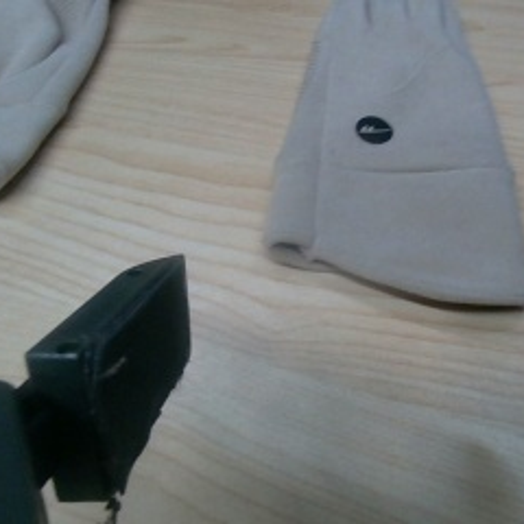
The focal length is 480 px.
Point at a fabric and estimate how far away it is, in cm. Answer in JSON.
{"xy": [396, 212], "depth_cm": 15.6}
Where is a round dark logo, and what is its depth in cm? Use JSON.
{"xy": [372, 129], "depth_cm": 18.5}
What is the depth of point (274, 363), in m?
0.133
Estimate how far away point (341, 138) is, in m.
0.186
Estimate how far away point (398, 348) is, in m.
0.134
